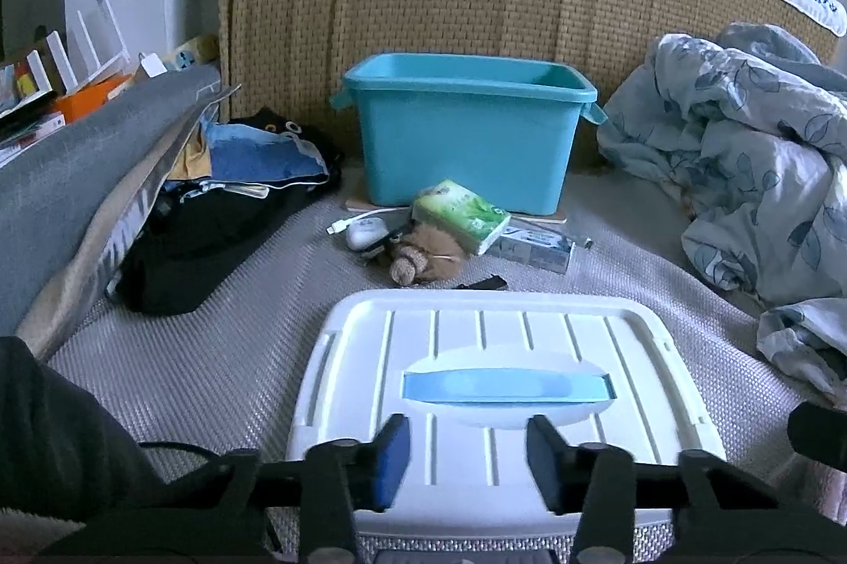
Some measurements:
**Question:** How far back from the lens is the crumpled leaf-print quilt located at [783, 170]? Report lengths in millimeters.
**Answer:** 366 mm

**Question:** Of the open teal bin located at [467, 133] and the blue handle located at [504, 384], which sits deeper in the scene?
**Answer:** the open teal bin

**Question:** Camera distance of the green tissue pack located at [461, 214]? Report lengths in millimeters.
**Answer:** 399 mm

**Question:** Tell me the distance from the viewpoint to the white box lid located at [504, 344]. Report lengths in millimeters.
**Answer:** 322 mm

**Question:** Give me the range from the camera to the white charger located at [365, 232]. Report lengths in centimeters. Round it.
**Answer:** 44 cm

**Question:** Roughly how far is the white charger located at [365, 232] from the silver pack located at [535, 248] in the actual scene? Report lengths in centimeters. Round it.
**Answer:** 16 cm

